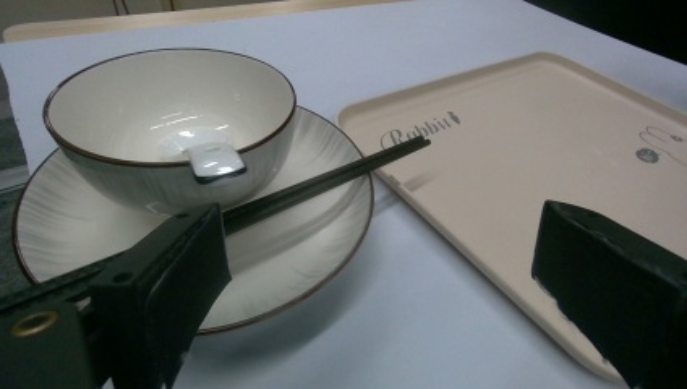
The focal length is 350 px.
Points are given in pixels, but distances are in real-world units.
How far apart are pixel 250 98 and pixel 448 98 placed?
0.222 meters

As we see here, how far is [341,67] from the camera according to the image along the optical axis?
38.0 centimetres

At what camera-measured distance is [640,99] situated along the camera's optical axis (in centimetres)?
41.2

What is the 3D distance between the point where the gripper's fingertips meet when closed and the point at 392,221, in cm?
12.5

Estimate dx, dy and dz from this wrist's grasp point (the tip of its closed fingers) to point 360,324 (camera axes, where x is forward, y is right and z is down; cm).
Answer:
(6.9, -0.1, 6.0)

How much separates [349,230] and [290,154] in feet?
0.283

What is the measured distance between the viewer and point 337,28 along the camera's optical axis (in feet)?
1.497

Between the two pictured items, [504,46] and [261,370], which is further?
[504,46]

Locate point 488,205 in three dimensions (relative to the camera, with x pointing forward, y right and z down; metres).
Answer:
(0.258, 0.106, 0.007)

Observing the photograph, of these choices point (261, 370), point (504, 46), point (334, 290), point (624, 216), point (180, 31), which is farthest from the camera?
point (504, 46)

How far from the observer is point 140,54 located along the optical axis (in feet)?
0.673

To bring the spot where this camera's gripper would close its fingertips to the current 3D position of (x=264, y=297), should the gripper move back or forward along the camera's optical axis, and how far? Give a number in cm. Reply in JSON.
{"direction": "forward", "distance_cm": 6.0}

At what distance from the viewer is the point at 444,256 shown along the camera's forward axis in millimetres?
222

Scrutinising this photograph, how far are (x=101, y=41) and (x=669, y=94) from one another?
26.60 inches

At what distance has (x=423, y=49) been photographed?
0.448 m

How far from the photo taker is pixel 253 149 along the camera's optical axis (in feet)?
0.512

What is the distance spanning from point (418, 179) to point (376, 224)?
5.8 cm

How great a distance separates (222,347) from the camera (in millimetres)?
165

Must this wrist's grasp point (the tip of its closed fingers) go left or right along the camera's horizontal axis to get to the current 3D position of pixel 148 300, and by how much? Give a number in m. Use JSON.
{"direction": "left", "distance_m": 0.042}

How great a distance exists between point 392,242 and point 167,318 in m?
0.172

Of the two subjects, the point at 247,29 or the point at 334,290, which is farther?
the point at 247,29

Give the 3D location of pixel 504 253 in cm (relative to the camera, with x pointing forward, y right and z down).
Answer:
(22.8, 10.5, 3.8)

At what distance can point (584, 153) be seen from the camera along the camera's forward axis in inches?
12.87

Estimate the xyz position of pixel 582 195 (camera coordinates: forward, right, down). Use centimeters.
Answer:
(28.2, 19.3, 0.0)

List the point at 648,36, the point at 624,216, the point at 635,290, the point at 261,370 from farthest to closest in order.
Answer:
the point at 648,36, the point at 624,216, the point at 261,370, the point at 635,290

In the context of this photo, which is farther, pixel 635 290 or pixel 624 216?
pixel 624 216

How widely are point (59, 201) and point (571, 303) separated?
0.233 metres
